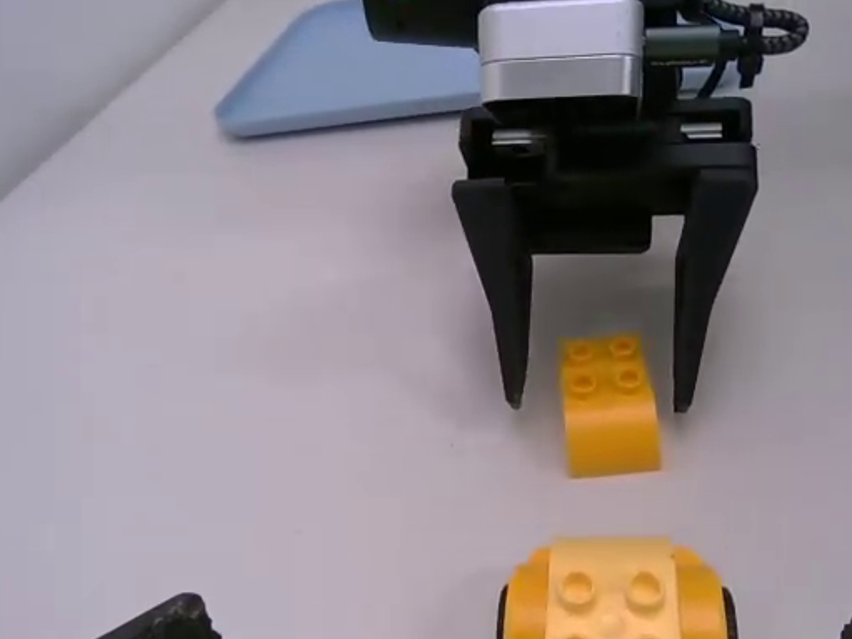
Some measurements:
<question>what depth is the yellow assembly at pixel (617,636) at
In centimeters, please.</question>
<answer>About 15.0 centimeters</answer>
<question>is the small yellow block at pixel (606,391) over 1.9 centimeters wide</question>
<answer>Yes</answer>
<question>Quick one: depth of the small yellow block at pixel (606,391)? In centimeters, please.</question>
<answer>About 22.5 centimeters</answer>
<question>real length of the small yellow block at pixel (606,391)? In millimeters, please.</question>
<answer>About 50 millimeters</answer>
